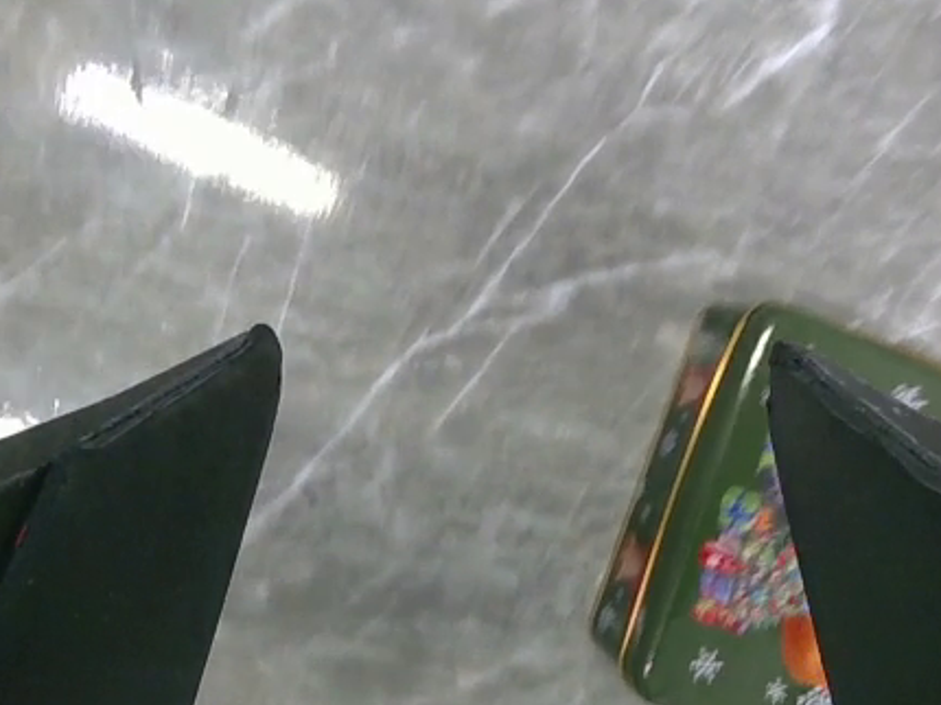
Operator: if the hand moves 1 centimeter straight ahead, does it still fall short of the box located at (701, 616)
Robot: Yep.
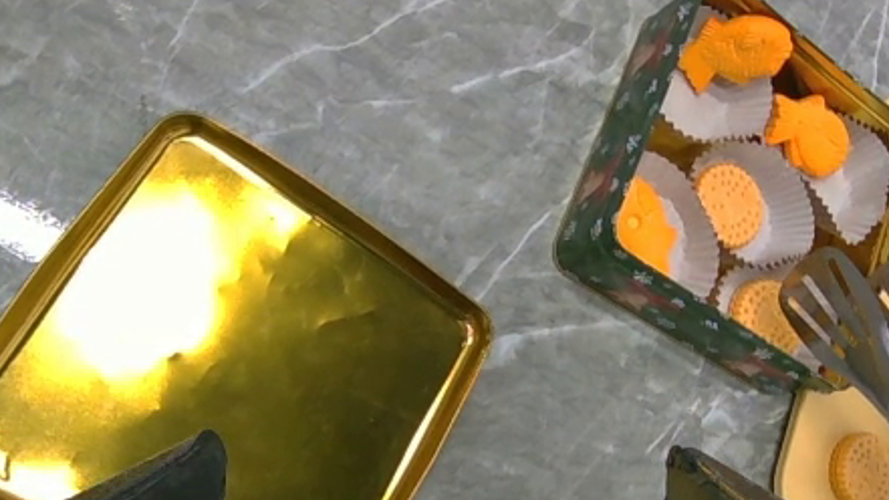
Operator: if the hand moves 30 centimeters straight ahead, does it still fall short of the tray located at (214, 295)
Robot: Nope.
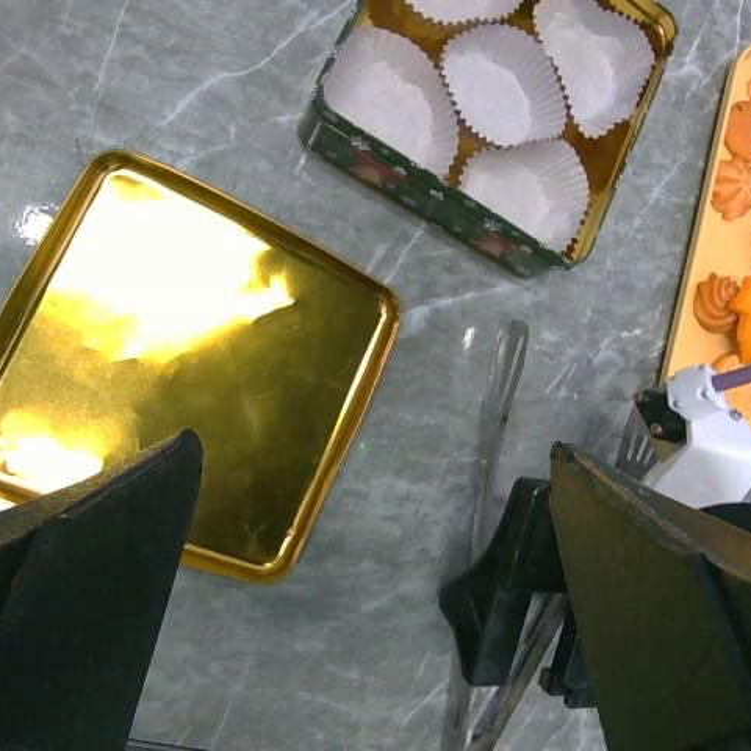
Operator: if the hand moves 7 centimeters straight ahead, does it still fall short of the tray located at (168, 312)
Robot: Yep.
